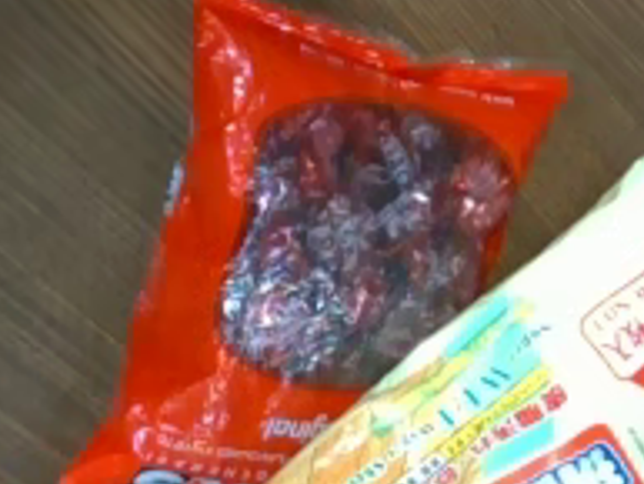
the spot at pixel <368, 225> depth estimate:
29 cm.
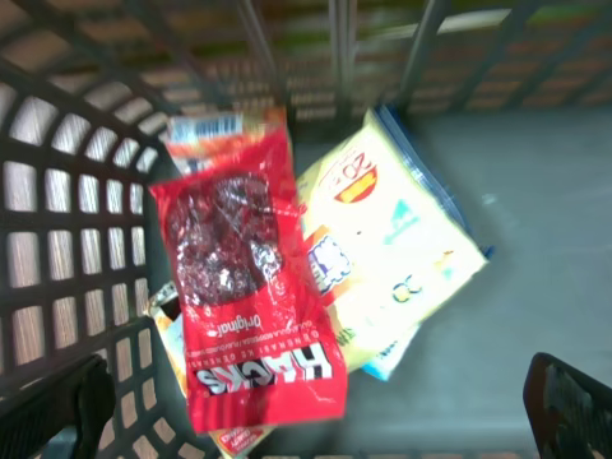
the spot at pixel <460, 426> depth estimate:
28 cm.
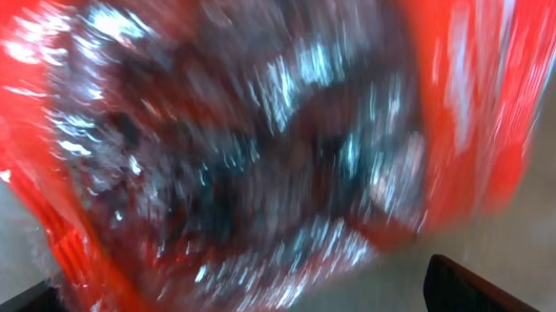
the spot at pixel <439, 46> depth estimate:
12 cm.
